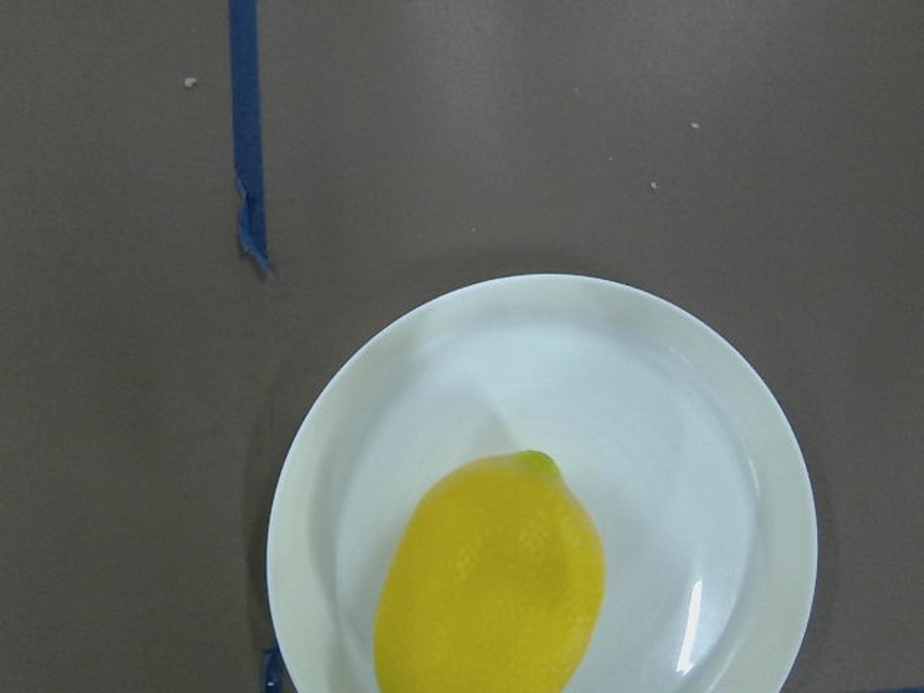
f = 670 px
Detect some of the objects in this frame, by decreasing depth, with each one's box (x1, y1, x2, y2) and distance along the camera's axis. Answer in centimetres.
- white plate: [267, 274, 817, 693]; 24.5 cm
- blue tape strip: [228, 0, 270, 273]; 24.0 cm
- yellow lemon: [375, 450, 605, 693]; 18.5 cm

